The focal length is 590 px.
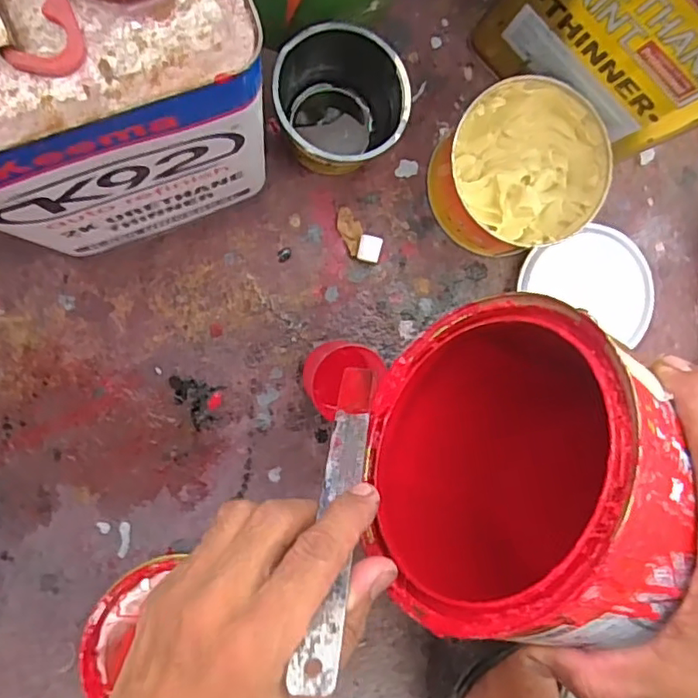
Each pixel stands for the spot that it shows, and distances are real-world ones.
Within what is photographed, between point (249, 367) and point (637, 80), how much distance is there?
34.9cm

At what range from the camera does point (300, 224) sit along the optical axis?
0.49 m

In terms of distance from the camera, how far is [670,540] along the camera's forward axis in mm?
243

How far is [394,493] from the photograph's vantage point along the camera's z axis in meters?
0.34

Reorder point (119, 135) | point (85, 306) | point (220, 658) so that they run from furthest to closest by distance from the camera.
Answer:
point (85, 306) > point (119, 135) > point (220, 658)

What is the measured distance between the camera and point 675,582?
9.88 inches

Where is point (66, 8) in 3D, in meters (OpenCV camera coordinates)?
(-0.109, -0.131, 0.228)

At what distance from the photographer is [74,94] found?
22.9cm

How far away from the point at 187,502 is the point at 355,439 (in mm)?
219

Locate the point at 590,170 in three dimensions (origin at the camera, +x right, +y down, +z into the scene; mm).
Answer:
(192, -142, 469)

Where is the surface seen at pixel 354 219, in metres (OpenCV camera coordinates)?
(0.004, -0.108, 0.491)

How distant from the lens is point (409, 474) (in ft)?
1.14

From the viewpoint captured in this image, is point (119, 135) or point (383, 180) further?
point (383, 180)

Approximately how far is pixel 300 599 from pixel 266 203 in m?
0.33

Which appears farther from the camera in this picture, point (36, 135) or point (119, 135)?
point (119, 135)

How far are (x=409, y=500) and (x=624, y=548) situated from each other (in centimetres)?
14.2

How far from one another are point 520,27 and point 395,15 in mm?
115

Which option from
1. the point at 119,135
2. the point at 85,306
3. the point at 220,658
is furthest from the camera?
the point at 85,306

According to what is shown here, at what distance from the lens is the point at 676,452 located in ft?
0.80

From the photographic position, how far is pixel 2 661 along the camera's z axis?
47.4 cm

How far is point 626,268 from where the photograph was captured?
52.7 centimetres

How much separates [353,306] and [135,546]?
0.27 m
